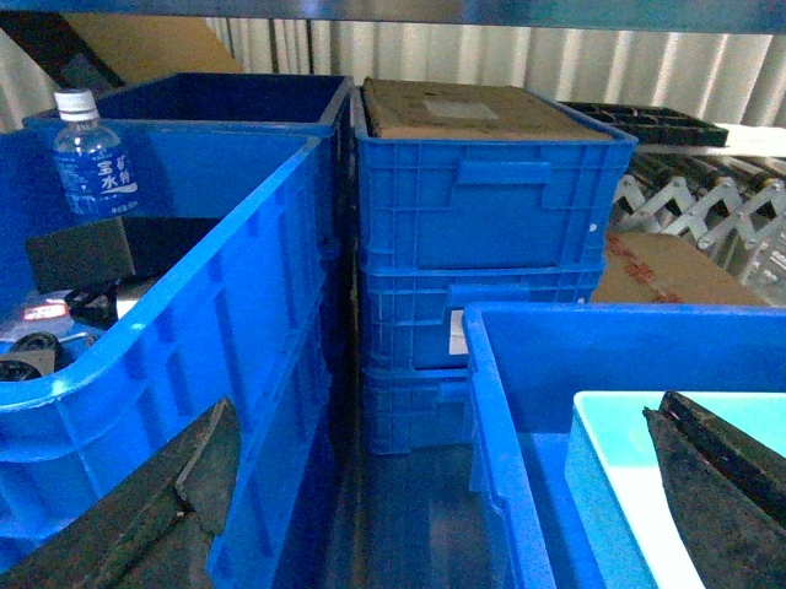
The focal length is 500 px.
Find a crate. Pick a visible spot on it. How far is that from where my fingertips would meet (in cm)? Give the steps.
Where the fingertips would meet: at (447, 418), depth: about 10.0 cm
Crate: at (446, 203), depth: about 58.0 cm
Forward = object depth - fingertip depth = 58.0 - 10.0 = 48.0 cm
Right of the fingertips: about 4.0 cm
Down from the fingertips: about -14.2 cm
Straight-line distance = sqrt(forward^2 + right^2 + down^2) = sqrt(48.0^2 + 4.0^2 + (-14.2)^2) = 50.2 cm
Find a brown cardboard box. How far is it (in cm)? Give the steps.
Pixel: (405, 109)
Edges: (367, 108), (572, 119)
Size in pixels = sqrt((572 - 367)^2 + (119 - 108)^2) = 205 px
Physical size: about 28.5 cm
Distance = focal length * physical size / size in pixels = 500 * 28.5 / 205 = 69.5 cm
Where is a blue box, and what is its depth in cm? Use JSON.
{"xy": [410, 309], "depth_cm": 64.3}
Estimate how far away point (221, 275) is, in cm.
29.9
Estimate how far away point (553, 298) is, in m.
0.658
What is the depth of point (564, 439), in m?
0.575
